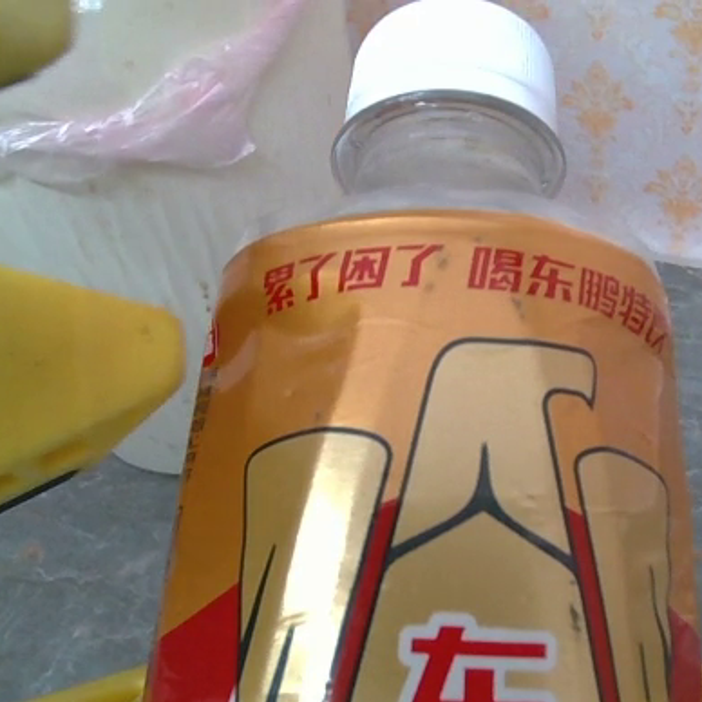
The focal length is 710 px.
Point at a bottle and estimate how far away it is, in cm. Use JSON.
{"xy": [427, 652], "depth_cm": 5.7}
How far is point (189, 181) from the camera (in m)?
0.309
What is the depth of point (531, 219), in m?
0.068
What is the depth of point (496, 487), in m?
0.061
